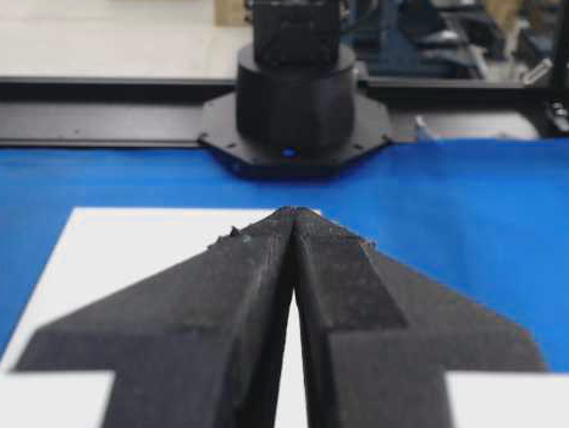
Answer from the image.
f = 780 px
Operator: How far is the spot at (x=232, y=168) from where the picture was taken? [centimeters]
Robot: about 77.0 centimeters
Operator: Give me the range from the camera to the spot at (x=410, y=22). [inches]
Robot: about 127.6 inches
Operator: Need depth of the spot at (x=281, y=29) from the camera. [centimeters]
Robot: about 70.9 centimeters
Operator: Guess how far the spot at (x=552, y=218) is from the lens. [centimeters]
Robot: about 69.8 centimeters
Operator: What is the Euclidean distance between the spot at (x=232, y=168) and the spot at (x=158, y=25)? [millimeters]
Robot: about 2657 millimeters
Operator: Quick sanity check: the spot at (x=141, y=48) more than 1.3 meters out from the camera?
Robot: yep
